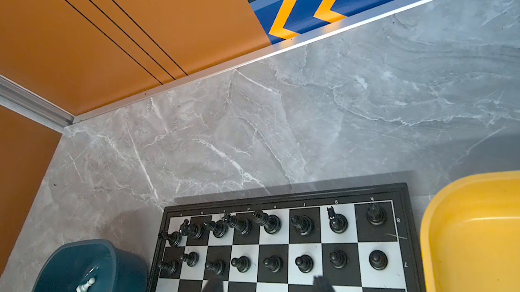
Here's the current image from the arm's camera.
Q: In the camera image, if the gripper moves a little to the right, is it moving toward or away from the black pawn located at (377, 259)?
A: Toward.
Q: If the gripper and the black pawn located at (377, 259) were listed in the camera's left-to-right order, would the black pawn located at (377, 259) come last?
A: Yes.
